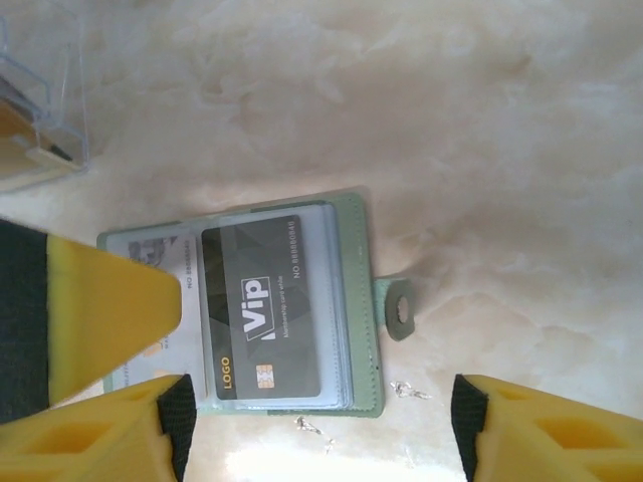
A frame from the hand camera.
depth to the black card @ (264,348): 0.192 m.
